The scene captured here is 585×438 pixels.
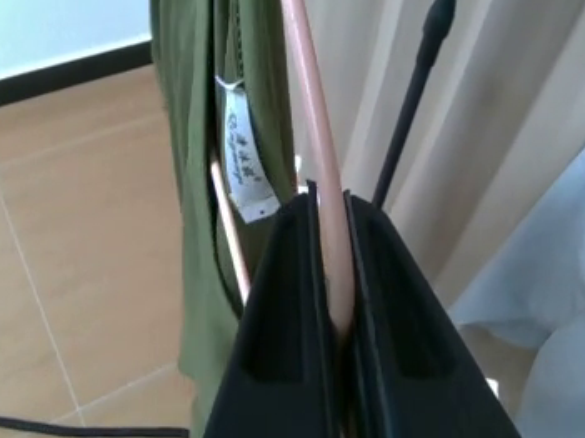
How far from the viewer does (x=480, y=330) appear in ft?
3.397

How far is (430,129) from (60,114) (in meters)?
1.232

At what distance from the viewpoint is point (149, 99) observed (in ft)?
5.783

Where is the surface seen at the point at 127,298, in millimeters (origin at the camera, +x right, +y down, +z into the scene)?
(-401, 196, 1300)

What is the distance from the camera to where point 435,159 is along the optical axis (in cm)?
101.5

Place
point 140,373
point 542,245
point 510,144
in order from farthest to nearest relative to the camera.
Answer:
point 140,373 > point 510,144 > point 542,245

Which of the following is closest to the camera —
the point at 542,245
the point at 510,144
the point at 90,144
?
the point at 542,245

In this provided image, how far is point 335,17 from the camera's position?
1.006 metres

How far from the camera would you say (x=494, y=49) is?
810 millimetres

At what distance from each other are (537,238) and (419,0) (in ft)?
1.414

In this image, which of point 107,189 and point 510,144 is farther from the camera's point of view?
point 107,189

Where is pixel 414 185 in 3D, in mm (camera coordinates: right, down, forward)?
(249, -67, 1112)

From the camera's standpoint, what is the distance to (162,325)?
1260mm

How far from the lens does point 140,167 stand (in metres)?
1.574

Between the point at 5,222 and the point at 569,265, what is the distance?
54.09 inches

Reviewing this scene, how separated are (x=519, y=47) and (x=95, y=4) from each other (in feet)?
4.962

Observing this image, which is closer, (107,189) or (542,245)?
(542,245)

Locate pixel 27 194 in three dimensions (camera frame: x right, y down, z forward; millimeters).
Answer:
(-743, -68, 1500)

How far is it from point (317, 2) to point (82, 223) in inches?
33.66

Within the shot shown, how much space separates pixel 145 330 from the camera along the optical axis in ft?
4.097

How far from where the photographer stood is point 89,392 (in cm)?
114.7

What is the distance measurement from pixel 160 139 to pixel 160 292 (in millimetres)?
545

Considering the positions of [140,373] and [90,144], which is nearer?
[140,373]
